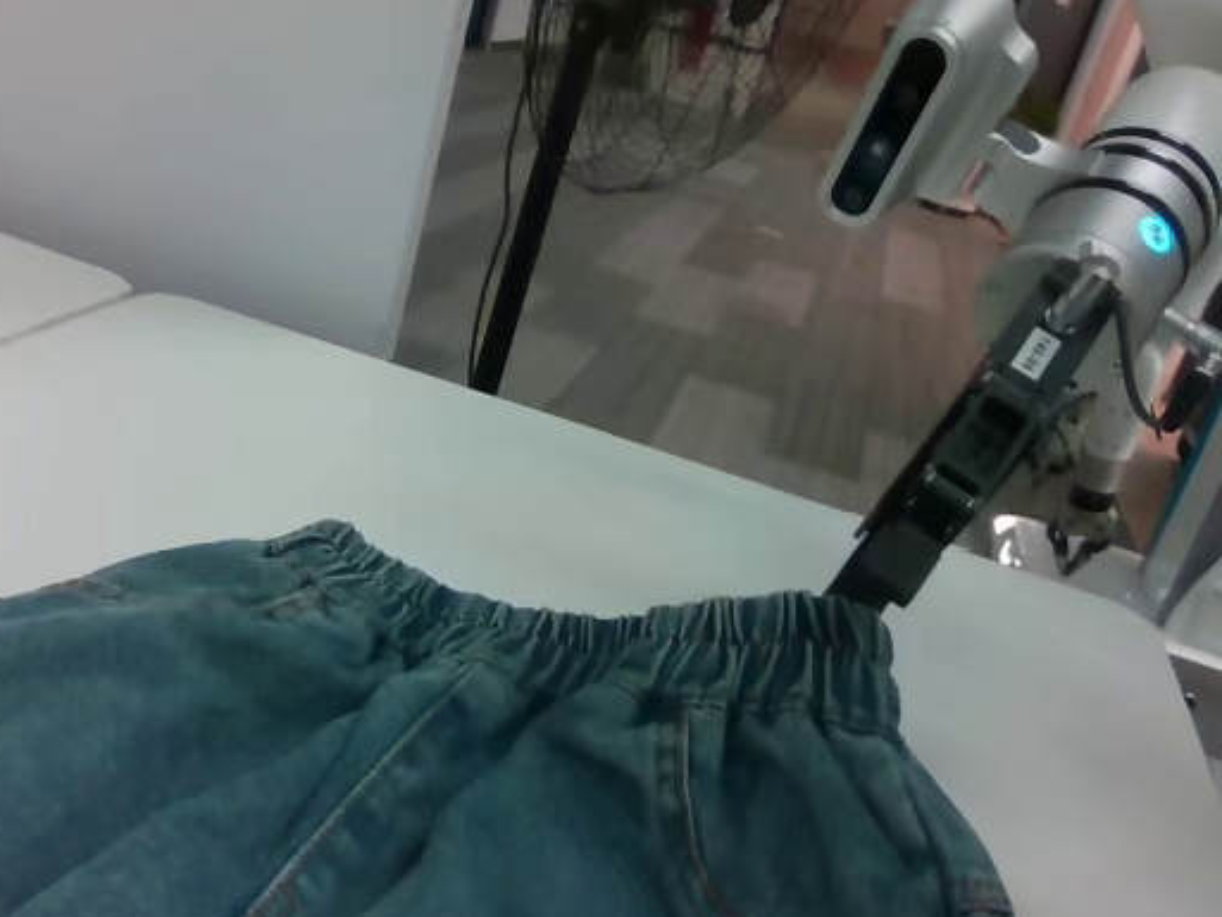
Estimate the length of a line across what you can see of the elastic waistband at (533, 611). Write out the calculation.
True span ≈ 19.4 cm
Edges: (309, 574), (889, 670)
Span in pixels = sqrt((889 - 309)^2 + (670 - 574)^2) = 588 px
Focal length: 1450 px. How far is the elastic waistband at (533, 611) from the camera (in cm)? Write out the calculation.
Distance from the camera = focal length * true span / span in pixels = 1450 * 19.4 / 588 = 47.8 cm
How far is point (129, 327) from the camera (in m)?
0.79
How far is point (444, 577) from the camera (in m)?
0.59
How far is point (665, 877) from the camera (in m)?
0.40
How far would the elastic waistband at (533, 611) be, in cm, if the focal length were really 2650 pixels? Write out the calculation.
Distance from the camera = focal length * true span / span in pixels = 2650 * 19.4 / 588 = 87.4 cm
